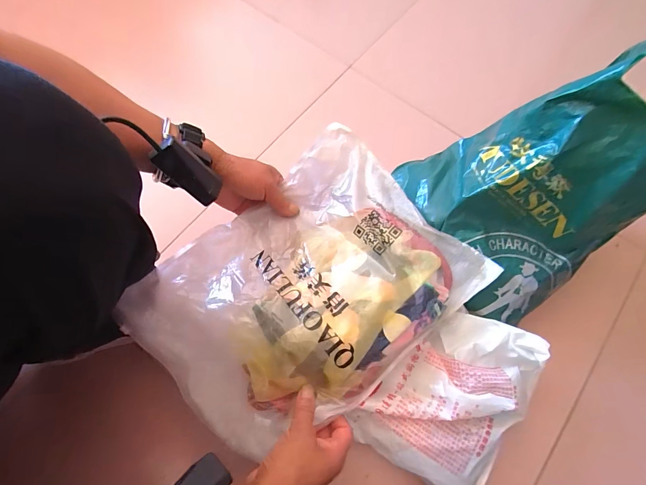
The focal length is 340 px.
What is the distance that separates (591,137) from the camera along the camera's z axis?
0.341 m

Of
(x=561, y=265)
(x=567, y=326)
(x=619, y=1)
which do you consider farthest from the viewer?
(x=619, y=1)

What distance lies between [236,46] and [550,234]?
97.1 cm

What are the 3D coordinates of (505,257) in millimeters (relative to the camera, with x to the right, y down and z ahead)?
(226, 19, 420)

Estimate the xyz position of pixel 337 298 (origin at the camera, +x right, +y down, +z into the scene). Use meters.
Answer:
(0.016, 0.063, 0.382)

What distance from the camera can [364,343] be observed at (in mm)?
367

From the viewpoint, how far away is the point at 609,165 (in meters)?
0.348

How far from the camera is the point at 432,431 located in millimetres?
395

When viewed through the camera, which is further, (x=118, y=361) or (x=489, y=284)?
(x=118, y=361)

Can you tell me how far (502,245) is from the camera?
42.1 cm

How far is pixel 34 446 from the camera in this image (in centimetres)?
46.0

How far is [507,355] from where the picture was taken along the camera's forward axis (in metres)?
0.405

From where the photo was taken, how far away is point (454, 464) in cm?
38.6

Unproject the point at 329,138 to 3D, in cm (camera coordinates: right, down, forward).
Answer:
(0.9, -13.8, 45.0)

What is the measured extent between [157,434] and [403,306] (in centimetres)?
43.5

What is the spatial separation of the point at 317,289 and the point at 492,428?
26.4cm

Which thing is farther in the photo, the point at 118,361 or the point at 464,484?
the point at 118,361

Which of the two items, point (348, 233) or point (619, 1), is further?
point (619, 1)

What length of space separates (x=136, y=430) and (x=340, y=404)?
0.352 metres

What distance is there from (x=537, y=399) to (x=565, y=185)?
12.40 inches

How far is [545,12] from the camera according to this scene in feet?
3.665

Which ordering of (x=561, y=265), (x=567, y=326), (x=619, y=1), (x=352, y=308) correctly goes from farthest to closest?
1. (x=619, y=1)
2. (x=567, y=326)
3. (x=561, y=265)
4. (x=352, y=308)

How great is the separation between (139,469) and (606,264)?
771 millimetres
